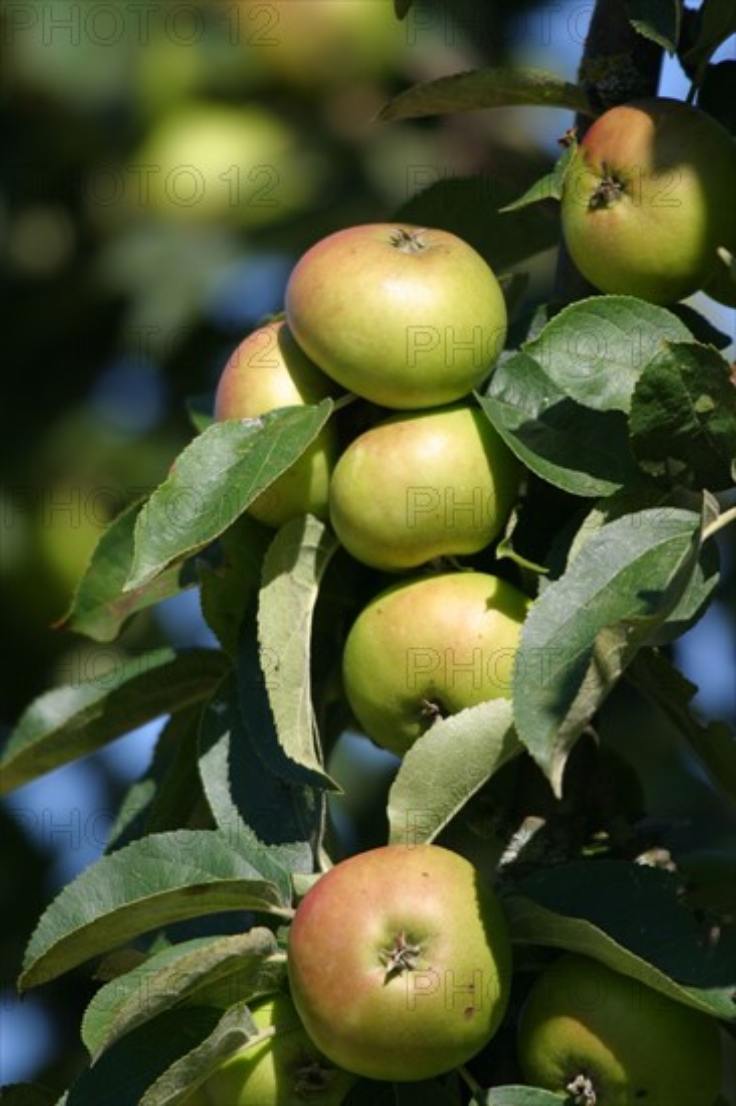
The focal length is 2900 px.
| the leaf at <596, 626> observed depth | 0.858 m |
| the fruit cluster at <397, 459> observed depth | 0.928 m |
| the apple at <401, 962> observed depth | 0.859 m |
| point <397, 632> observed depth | 0.927 m |
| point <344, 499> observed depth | 0.936 m |
